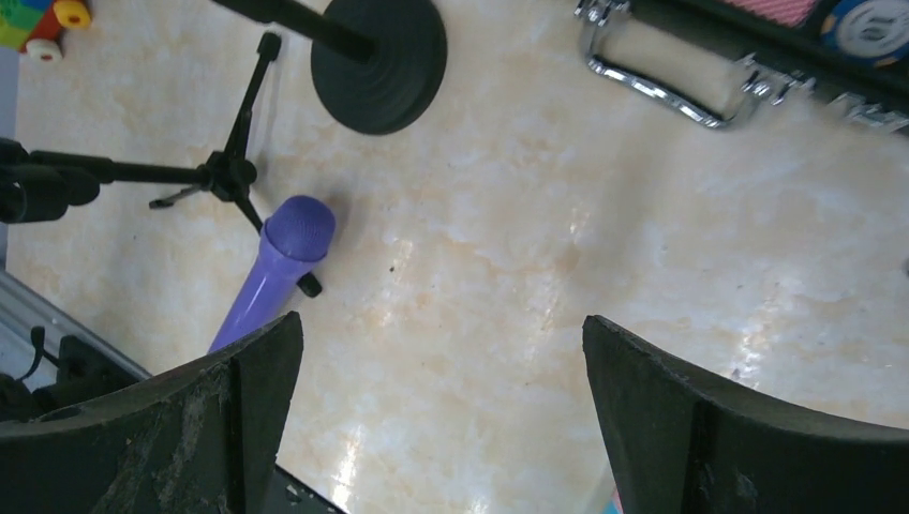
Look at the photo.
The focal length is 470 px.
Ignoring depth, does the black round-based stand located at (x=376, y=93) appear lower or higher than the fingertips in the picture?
higher
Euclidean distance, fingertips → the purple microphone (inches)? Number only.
8.0
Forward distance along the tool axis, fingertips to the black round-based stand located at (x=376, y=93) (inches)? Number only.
8.8
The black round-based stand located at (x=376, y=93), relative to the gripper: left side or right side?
left
